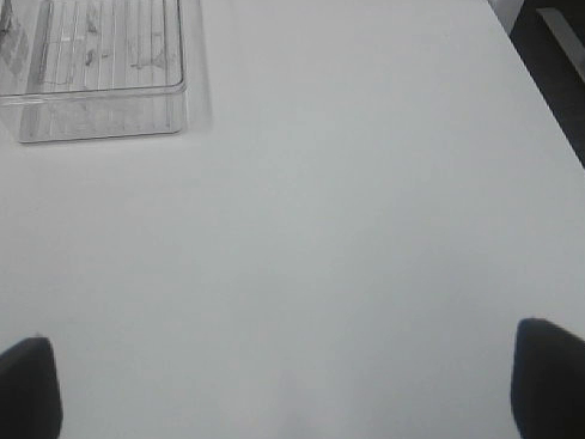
Could you work out the distance between the point at [430, 91] and the point at [101, 415]?
A: 13.3 inches
B: 9.3 inches
Answer:
A
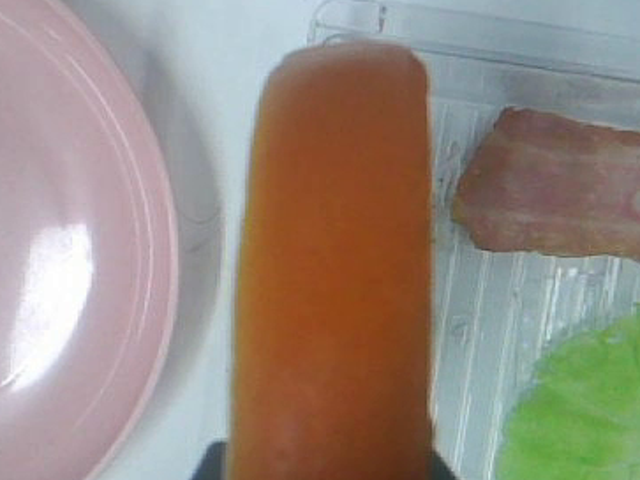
Could you work out the distance between the point at [506, 145] and the point at [159, 219]?
A: 2.1 inches
B: 3.1 inches
C: 4.7 inches
D: 7.1 inches
Answer:
C
